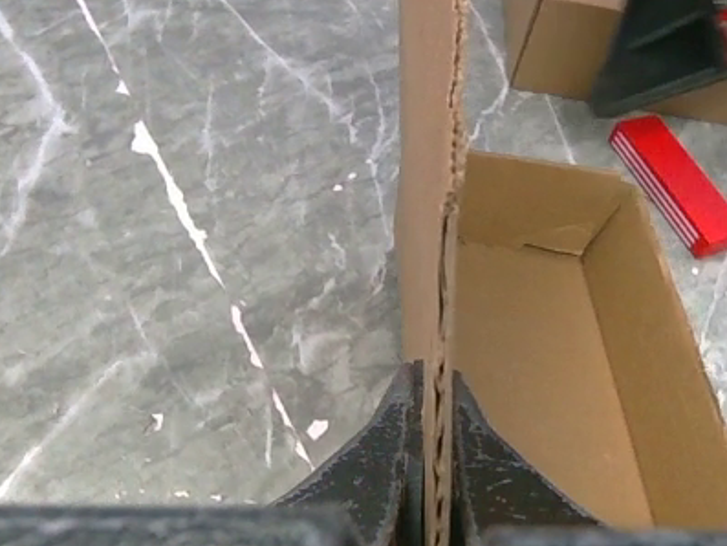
Can you tell how far the surface at <671, 167> is from the camera? Answer in centimeters.

About 36.1 cm

Going by depth from the camera, is the surface at <680, 325> the nearer one relative to the surface at <44, 160>?

Yes

In terms of distance to the camera, which is greater: the surface at <585, 187> or the surface at <722, 61>?

The surface at <585, 187>

Can you tell how far the surface at <136, 488> is from the camera? Answer in centimeters.

About 25.5 cm

Depth reading at the surface at <99, 21>? Answer in centimeters.

About 39.3 cm

